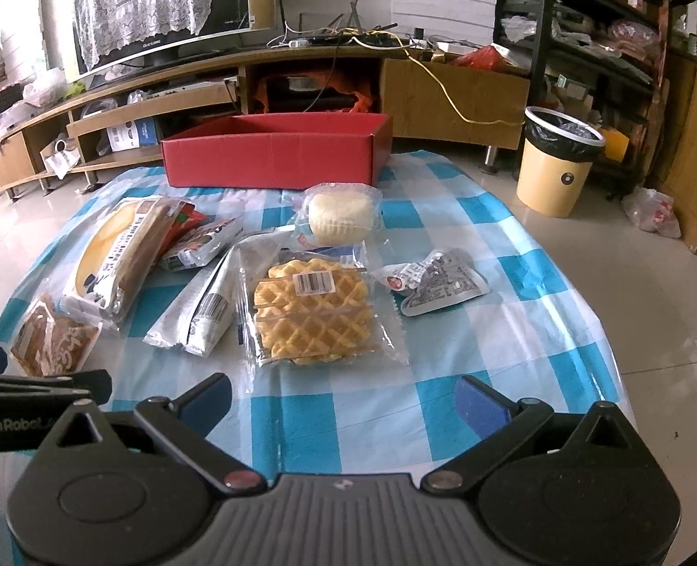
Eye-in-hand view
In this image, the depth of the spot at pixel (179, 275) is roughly 28.2 cm.
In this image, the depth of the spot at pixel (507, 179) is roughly 104.0 cm.
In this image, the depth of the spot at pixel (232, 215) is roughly 35.4 cm.
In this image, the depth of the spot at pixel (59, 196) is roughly 106.6 cm.
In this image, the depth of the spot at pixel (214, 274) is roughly 24.4 cm.
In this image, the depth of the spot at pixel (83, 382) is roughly 11.9 cm.
